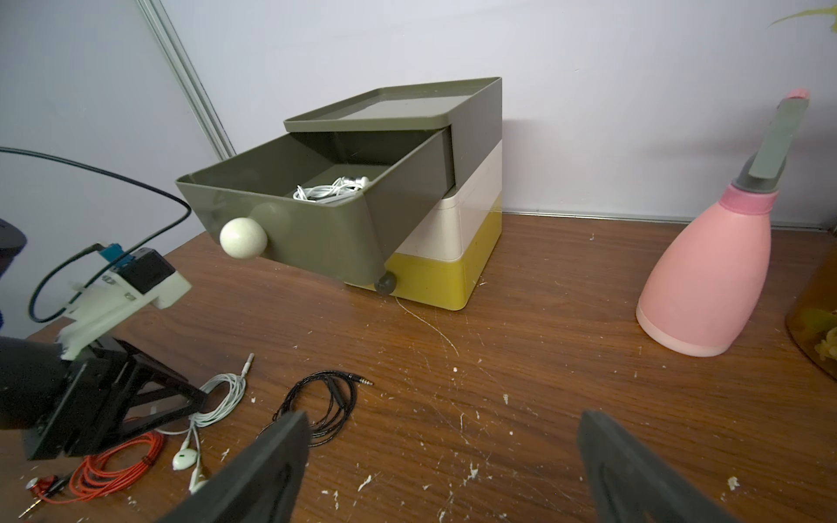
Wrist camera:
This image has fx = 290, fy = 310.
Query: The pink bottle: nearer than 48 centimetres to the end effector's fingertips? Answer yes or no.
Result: Yes
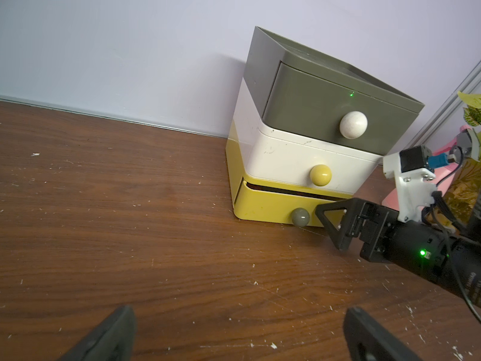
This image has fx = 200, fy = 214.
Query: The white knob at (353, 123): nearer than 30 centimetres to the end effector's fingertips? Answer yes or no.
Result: Yes
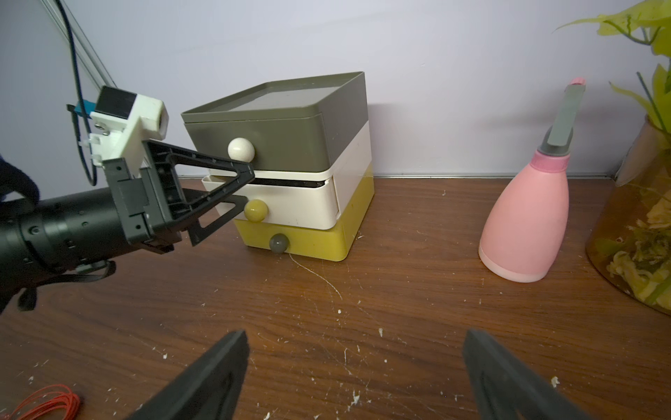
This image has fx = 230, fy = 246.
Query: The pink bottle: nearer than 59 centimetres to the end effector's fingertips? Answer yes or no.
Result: Yes
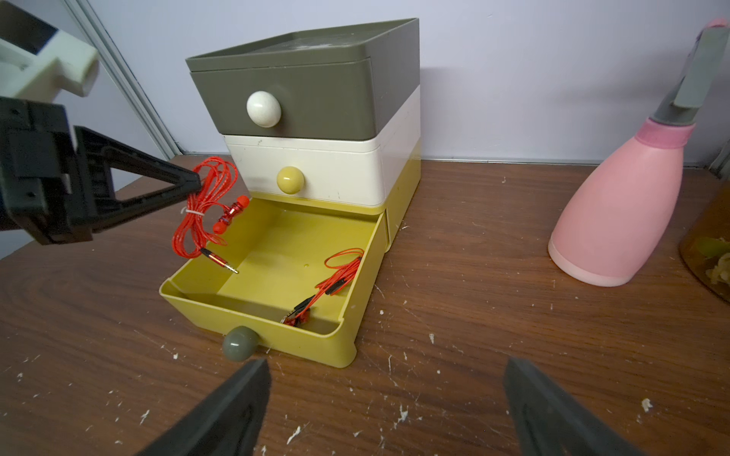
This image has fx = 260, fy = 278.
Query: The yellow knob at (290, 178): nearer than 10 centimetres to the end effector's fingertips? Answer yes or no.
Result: No
